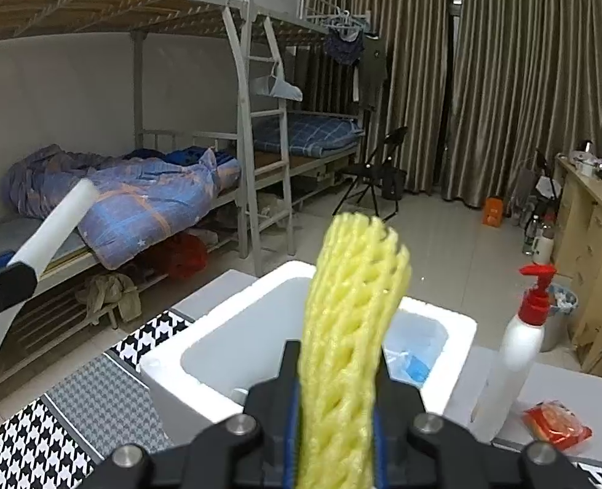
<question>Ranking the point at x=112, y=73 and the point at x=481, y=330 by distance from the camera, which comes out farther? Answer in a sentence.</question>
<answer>Measured from the camera, the farther of the point at x=112, y=73 and the point at x=481, y=330 is the point at x=112, y=73.</answer>
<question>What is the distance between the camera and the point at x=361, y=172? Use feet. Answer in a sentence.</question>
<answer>The point at x=361, y=172 has a depth from the camera of 10.4 ft.</answer>
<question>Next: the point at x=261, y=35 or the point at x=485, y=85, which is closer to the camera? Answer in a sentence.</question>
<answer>Weighing the point at x=261, y=35 against the point at x=485, y=85 for camera distance, the nearer is the point at x=261, y=35.</answer>
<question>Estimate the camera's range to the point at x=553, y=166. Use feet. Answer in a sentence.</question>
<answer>The depth of the point at x=553, y=166 is 9.6 ft.</answer>
